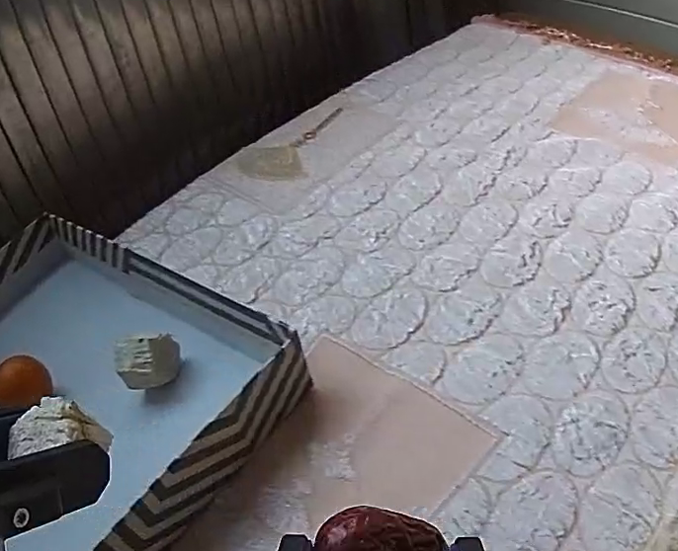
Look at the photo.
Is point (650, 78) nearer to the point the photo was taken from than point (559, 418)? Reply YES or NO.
NO
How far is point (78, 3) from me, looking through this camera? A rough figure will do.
approximately 17 inches
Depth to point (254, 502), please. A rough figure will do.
approximately 9 inches
